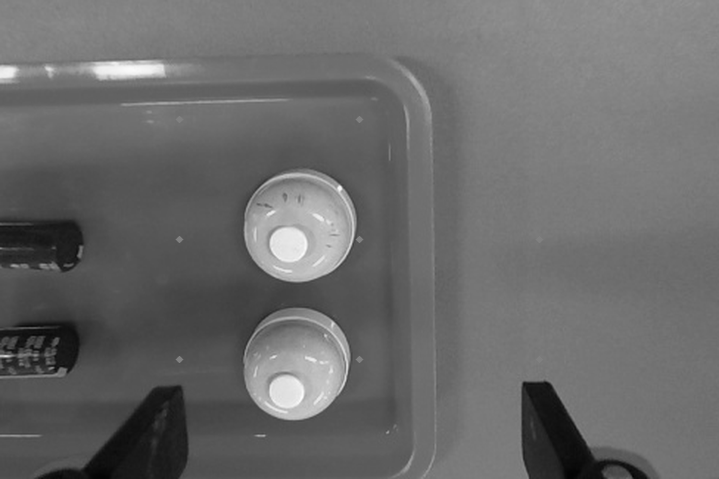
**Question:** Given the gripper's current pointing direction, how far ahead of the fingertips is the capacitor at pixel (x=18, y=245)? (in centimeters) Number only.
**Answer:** 15.9

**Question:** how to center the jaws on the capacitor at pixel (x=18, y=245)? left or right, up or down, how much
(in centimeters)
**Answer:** 19.8 left and 0.8 up

